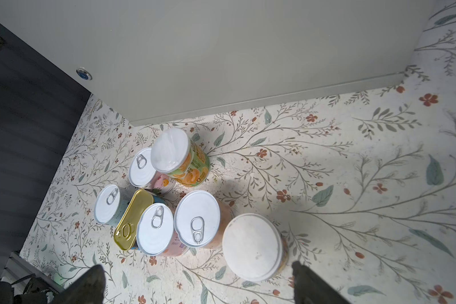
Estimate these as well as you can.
breadth of the plain white lid at (251,244):
0.065m.
the plain white lid at (251,244) depth estimate:
0.211m.
